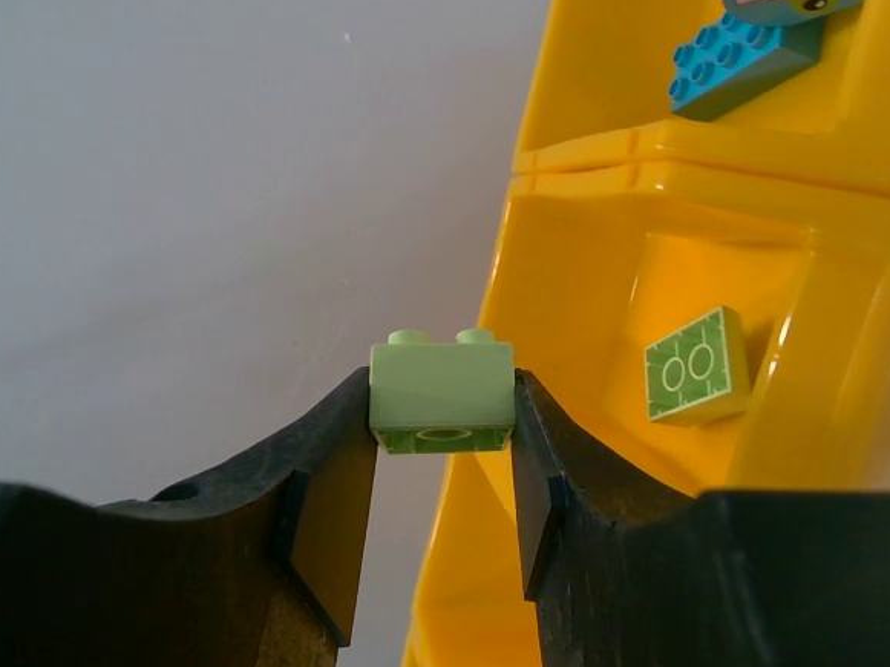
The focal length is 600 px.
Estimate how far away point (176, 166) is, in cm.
36.9
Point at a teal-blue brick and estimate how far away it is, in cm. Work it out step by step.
Position in the image: (736, 60)
Edges: (722, 17), (763, 91)
Apparent size = √((763 − 722)² + (91 − 17)²) = 85 px
Real size ≈ 3.5 cm
Depth = focal length × real size ÷ apparent size = 600 × 3.5 ÷ 85 = 24.7 cm
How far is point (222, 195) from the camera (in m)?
0.378
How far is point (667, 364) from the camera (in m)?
0.234
